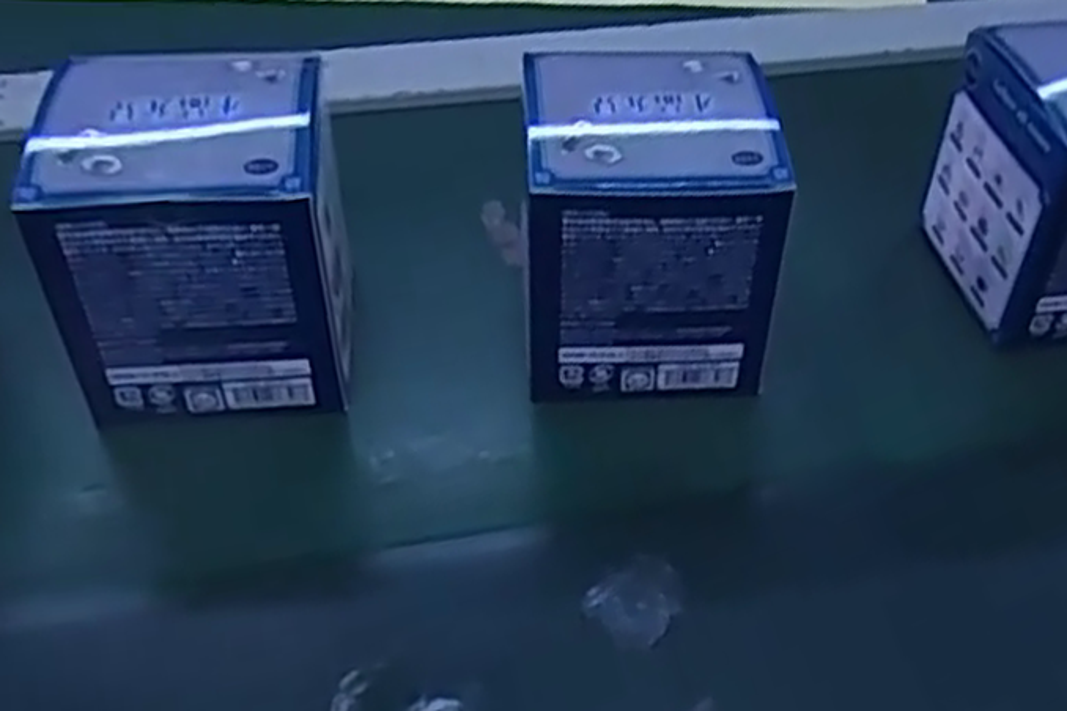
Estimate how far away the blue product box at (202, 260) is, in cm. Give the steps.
Opposite edges: (180, 55), (180, 414)
Physical span ≈ 11.6 cm
Span in the image = 414 − 55 = 359 px
Focal length ≈ 1150 px
Depth = focal length × physical span / span in the image = 1150 × 11.6 / 359 = 37.2 cm
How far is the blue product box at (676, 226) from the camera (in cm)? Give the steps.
Opposite edges: (658, 51), (658, 395)
Physical span ≈ 11.7 cm
Span in the image = 395 − 51 = 344 px
Depth = focal length × physical span / span in the image = 1150 × 11.7 / 344 = 39.1 cm
